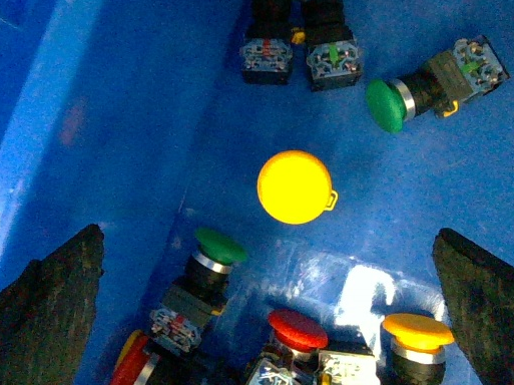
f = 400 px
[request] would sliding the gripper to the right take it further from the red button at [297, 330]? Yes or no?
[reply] no
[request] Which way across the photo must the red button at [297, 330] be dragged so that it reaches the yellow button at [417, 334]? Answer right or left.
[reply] right
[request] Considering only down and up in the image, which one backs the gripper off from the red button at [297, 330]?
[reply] up
